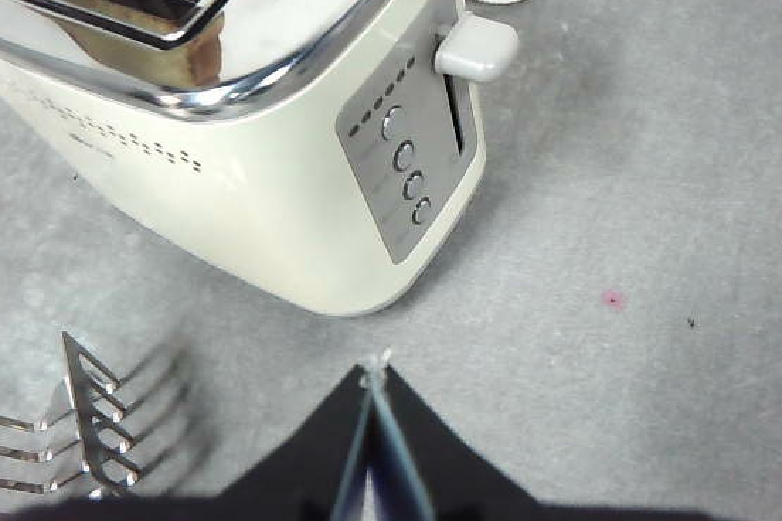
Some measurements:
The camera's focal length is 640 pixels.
alignment offset from the tool axis to the button at 405,152: right by 10 millimeters / up by 14 millimeters
